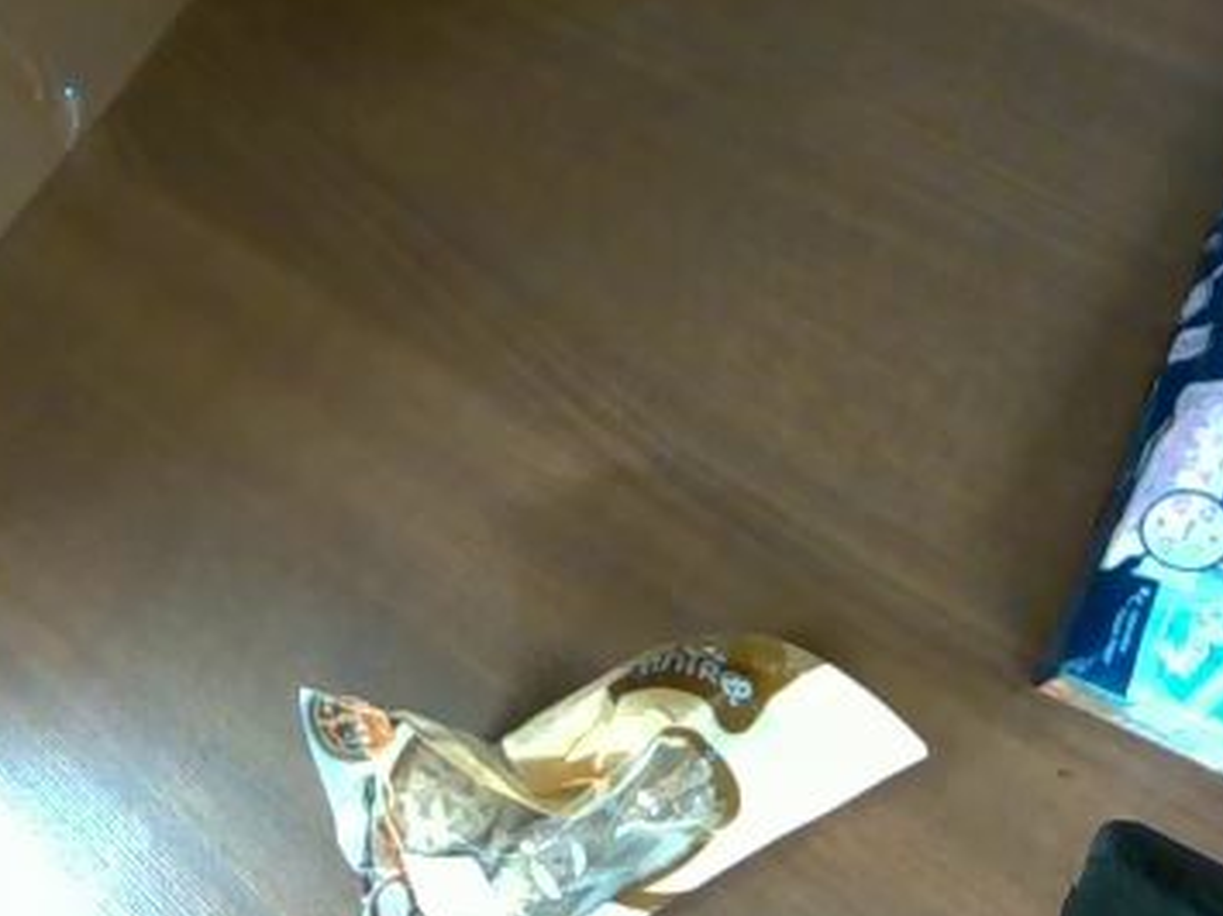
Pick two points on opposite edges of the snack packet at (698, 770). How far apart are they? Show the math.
Physical size ≈ 19.9 cm
Edge pixels: (358, 873), (892, 713)
Size in the image = sqrt((892 - 358)^2 + (873 - 713)^2) = 557 px
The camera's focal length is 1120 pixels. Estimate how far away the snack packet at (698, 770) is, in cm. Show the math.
Distance = focal length * physical size / size in the image = 1120 * 19.9 / 557 = 40.0 cm
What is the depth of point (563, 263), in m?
0.506
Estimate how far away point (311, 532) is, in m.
0.495
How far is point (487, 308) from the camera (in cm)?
50.8
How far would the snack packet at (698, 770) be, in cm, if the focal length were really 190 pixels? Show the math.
Distance = focal length * physical size / size in the image = 190 * 19.9 / 557 = 6.8 cm
